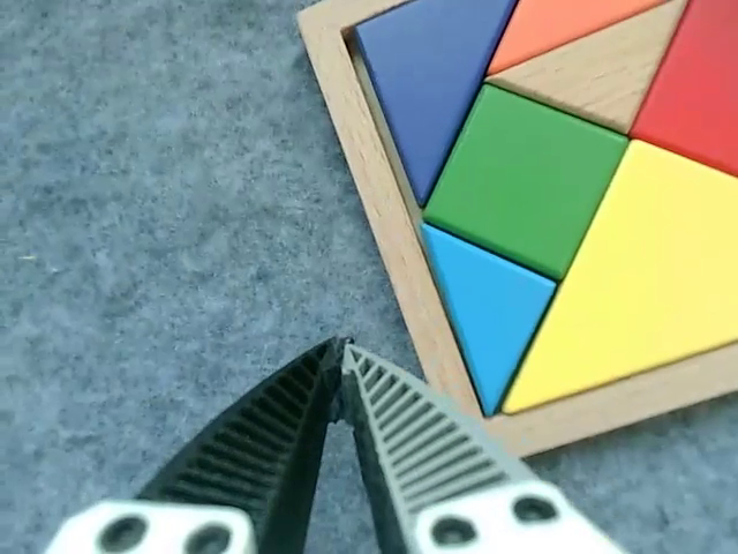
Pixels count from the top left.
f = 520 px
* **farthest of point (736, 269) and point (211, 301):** point (211, 301)
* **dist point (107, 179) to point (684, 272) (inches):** 5.8
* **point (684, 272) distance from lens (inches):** 4.4
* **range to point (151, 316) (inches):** 5.6
